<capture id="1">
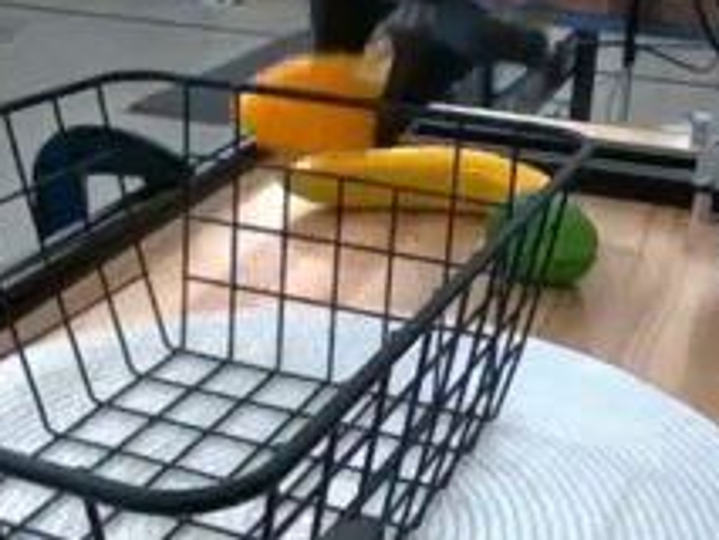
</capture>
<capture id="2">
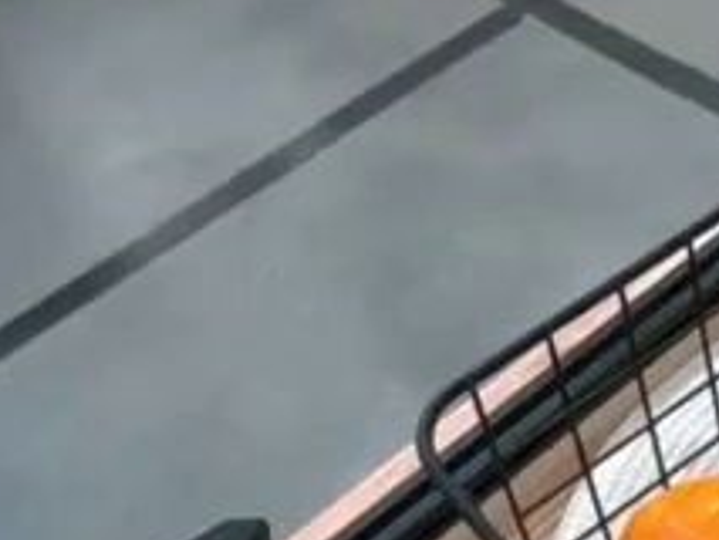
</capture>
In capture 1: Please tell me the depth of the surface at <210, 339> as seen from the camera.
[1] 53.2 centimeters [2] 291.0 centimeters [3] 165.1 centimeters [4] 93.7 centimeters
[1] 53.2 centimeters

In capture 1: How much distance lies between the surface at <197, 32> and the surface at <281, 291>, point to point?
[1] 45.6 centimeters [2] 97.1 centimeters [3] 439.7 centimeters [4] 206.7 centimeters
[3] 439.7 centimeters

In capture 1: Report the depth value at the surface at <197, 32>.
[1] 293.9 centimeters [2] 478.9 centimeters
[2] 478.9 centimeters

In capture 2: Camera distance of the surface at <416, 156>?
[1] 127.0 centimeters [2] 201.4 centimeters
[2] 201.4 centimeters

